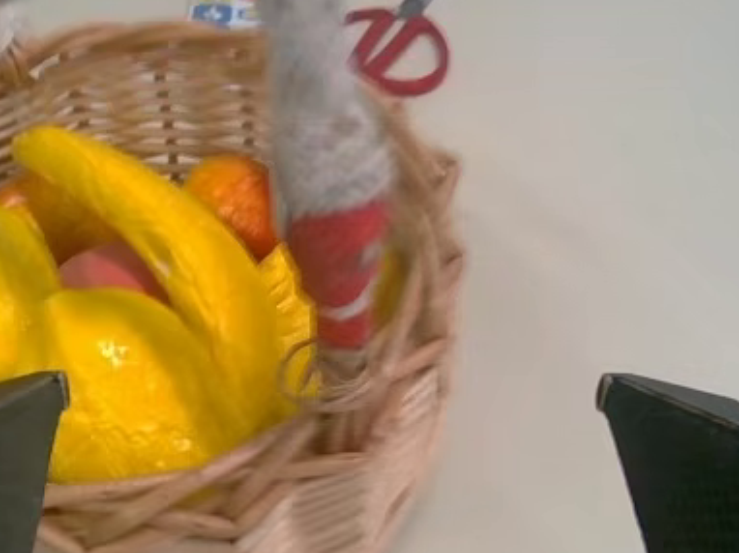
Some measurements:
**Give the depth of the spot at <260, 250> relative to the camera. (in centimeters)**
About 27.5 centimeters.

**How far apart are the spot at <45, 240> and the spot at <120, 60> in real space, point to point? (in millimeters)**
About 84 millimeters.

